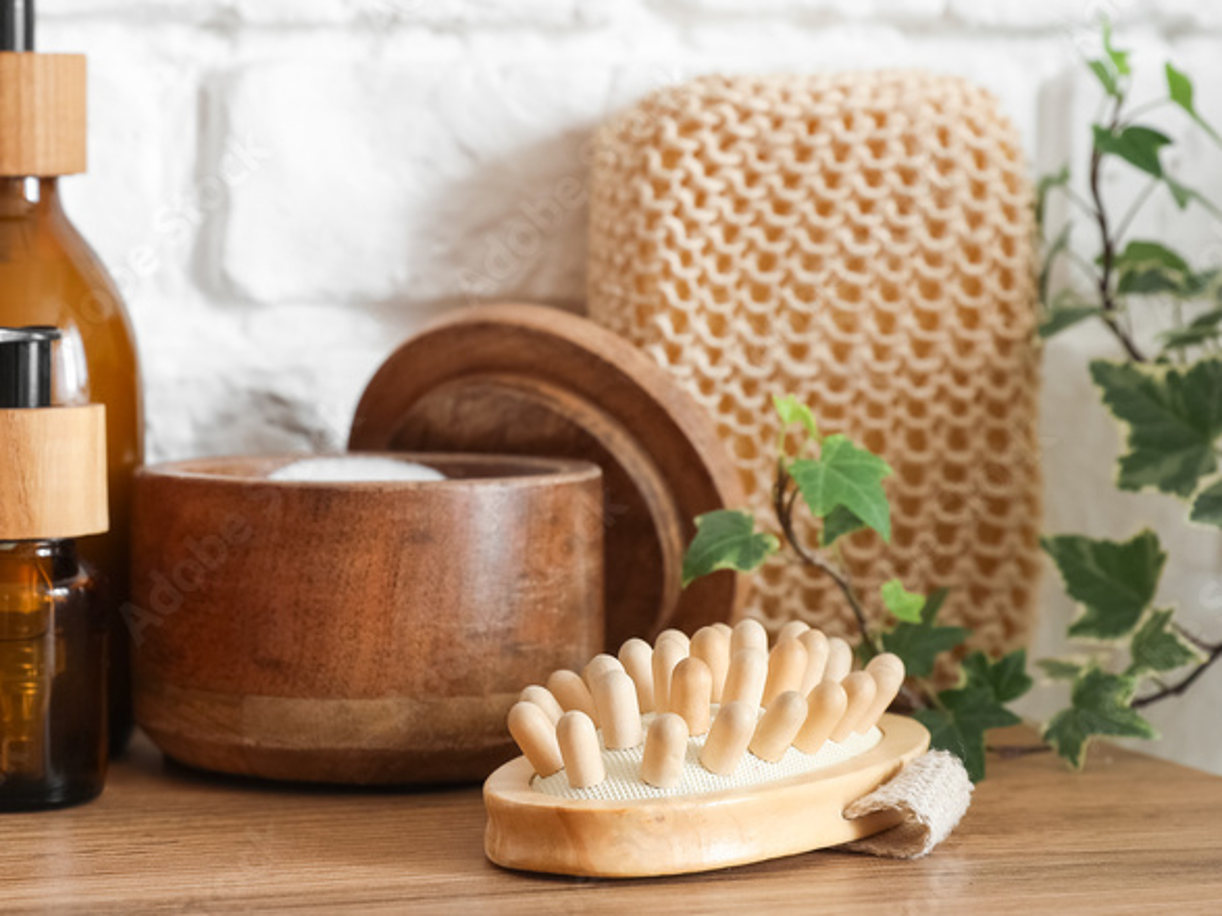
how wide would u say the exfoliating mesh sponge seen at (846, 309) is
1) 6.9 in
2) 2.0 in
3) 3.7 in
3
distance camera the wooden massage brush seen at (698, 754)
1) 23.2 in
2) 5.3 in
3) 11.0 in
1
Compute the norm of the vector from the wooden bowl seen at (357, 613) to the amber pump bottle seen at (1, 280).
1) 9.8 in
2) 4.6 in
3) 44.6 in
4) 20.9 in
2
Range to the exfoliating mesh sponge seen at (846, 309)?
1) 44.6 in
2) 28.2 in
2
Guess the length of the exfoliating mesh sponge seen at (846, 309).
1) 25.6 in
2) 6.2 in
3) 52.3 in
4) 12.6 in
2
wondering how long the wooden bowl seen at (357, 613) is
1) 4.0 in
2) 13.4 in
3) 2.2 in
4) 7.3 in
1
